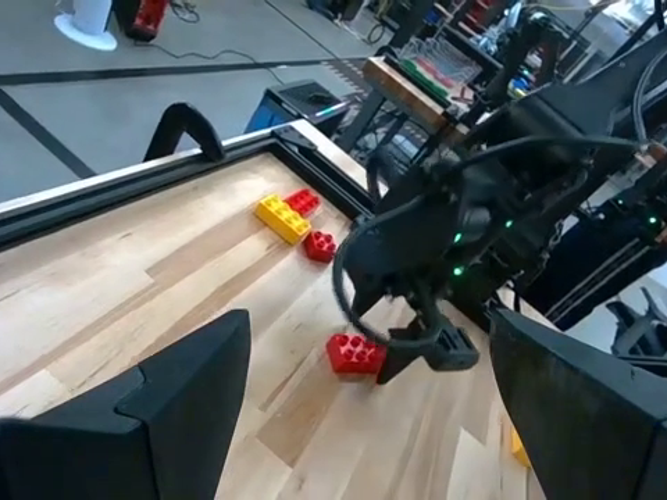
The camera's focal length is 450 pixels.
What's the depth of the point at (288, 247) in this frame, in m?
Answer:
0.537 metres.
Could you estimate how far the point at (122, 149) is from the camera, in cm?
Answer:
189.4 centimetres.
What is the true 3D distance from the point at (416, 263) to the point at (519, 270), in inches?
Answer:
12.6 inches.
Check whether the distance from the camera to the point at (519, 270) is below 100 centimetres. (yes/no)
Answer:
Yes.
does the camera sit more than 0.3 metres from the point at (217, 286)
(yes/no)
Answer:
Yes.
